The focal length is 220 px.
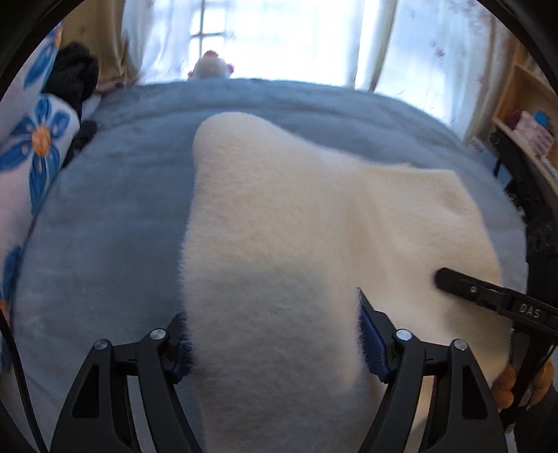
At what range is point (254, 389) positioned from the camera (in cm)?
6.1

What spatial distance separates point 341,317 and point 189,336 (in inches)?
2.50

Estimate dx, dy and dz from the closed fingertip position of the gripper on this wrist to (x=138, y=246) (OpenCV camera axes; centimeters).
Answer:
(-16.1, -2.4, 8.0)

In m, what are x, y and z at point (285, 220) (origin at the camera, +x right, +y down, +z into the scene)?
(0.003, -0.007, 0.098)

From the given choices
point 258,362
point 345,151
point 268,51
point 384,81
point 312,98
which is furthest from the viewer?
point 384,81

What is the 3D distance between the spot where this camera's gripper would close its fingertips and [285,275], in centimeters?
5.0

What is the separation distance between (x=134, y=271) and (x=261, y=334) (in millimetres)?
195

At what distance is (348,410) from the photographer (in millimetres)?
63

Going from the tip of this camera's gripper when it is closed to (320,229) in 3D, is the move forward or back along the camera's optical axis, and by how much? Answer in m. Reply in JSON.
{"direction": "back", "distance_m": 0.025}

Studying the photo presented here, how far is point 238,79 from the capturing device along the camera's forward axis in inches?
23.97

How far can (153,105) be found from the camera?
0.436m

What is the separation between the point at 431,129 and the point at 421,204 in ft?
2.365

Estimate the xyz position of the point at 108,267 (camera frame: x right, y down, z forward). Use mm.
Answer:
(-196, 36, 190)

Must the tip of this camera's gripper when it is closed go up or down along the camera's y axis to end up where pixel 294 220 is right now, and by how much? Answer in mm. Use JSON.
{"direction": "up", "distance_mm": 42}

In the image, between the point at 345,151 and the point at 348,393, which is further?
the point at 345,151

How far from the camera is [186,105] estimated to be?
431 millimetres

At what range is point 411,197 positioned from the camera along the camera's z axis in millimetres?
190

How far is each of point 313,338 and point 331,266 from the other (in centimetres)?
3.5

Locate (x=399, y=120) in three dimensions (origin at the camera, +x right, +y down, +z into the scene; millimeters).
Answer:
(425, -408, 584)

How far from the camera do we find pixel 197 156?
12.9 centimetres

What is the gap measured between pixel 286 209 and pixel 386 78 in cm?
105.9

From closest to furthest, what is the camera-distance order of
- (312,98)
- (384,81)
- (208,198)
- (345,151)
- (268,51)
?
(208,198) → (345,151) → (312,98) → (268,51) → (384,81)

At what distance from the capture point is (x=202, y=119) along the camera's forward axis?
1.265ft

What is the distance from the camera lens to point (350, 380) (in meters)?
0.071

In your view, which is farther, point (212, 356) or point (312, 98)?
point (312, 98)

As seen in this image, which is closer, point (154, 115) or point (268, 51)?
point (154, 115)
